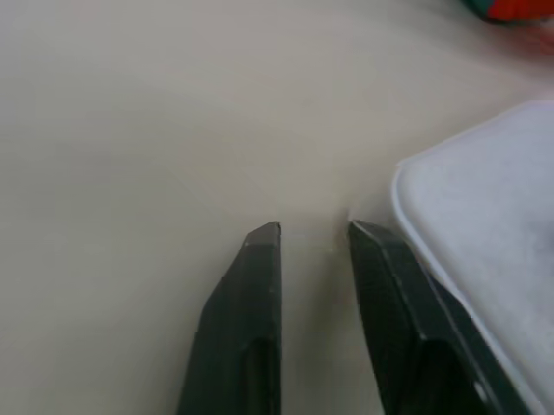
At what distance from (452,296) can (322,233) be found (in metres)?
0.046

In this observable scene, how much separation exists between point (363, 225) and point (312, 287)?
2.4 centimetres

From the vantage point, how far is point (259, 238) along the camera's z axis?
0.080 metres

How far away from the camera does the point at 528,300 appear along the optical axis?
0.082m

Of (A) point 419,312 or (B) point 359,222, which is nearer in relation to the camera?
(A) point 419,312

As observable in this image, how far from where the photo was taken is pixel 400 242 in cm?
7.6

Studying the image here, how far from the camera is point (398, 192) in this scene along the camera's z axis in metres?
0.101

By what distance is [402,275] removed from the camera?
0.218 feet

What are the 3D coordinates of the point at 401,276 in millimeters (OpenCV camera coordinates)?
(24, 13, 66)

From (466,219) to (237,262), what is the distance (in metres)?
0.066

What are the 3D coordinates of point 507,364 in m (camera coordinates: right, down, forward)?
(0.047, 0.032, 0.069)

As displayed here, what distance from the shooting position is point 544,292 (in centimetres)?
8.4

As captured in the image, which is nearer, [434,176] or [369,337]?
[369,337]

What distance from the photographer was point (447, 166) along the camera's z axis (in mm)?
107

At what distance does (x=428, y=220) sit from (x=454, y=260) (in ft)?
0.041

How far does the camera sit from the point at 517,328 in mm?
76

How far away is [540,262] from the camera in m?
0.091

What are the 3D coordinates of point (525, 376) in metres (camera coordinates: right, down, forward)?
(0.052, 0.035, 0.070)

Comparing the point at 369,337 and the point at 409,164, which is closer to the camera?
the point at 369,337

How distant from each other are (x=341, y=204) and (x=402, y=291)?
5.0cm
